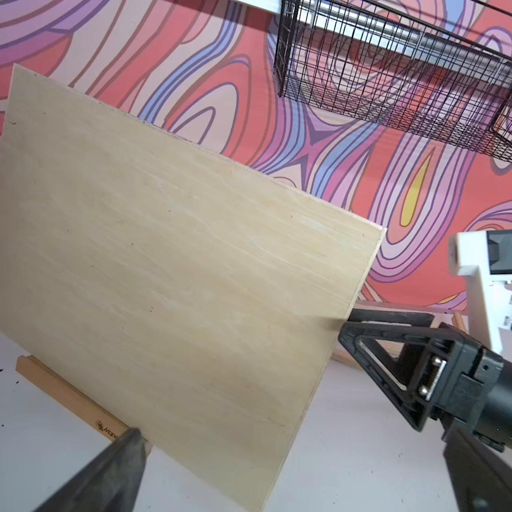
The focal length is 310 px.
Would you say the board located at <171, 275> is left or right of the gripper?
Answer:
left
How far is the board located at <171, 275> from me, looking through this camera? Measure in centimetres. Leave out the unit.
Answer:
29.2
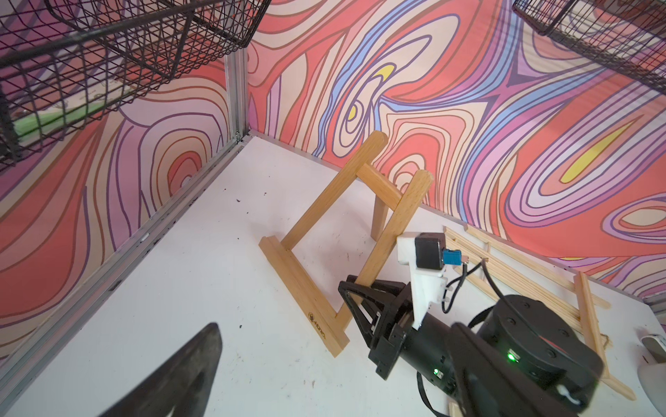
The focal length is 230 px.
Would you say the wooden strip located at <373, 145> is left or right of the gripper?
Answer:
right
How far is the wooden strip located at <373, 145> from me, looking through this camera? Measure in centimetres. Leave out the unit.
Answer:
30.0
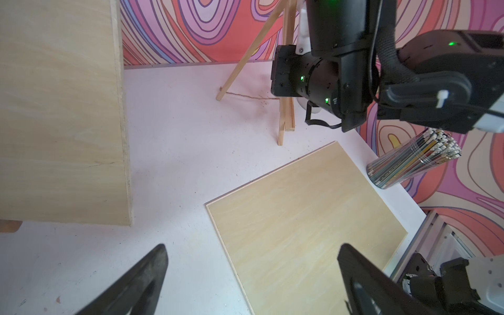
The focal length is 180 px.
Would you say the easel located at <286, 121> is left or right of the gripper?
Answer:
right
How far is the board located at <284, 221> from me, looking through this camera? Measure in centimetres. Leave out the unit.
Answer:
37.7
